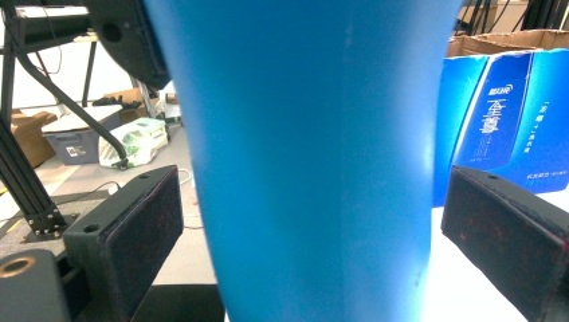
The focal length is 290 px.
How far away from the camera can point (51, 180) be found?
6.716 feet

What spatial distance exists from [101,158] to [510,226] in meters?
2.567

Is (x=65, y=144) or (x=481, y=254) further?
(x=65, y=144)

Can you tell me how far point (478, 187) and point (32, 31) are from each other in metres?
2.591

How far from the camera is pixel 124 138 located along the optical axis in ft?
7.304

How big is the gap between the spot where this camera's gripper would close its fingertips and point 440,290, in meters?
0.224

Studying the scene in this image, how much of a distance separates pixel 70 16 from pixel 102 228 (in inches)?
112.72

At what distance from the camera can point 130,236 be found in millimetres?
68

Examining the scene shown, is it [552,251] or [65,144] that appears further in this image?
[65,144]

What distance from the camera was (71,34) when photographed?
2.164 m

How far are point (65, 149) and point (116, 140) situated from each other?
1.504ft

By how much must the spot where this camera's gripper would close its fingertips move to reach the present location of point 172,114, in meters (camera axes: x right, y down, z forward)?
(-1.150, -0.475, 2.861)

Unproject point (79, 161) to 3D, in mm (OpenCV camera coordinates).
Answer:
(-1590, 8, 2254)

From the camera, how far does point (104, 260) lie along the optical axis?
6.0 centimetres

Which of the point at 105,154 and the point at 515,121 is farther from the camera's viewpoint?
the point at 105,154

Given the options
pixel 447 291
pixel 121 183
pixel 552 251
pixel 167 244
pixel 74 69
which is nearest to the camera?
pixel 552 251

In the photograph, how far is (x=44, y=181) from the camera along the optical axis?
2.048 meters

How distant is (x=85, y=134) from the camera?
84.52 inches

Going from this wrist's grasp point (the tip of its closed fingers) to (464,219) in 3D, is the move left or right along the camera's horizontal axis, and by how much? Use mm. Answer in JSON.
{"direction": "right", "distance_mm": 45}

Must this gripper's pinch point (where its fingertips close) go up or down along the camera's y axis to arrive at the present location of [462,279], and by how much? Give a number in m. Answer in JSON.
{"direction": "down", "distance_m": 0.103}

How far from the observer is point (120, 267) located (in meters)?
0.064

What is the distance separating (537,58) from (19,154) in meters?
1.924

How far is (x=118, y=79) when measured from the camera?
123.20 inches

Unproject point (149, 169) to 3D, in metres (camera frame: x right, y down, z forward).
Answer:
(-0.950, 0.064, 2.055)

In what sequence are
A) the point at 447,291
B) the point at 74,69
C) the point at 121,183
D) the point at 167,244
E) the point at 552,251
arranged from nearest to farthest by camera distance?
1. the point at 552,251
2. the point at 167,244
3. the point at 447,291
4. the point at 121,183
5. the point at 74,69

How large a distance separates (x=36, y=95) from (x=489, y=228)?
347.2cm

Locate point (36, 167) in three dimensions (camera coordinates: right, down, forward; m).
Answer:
(-1.947, 0.050, 2.279)
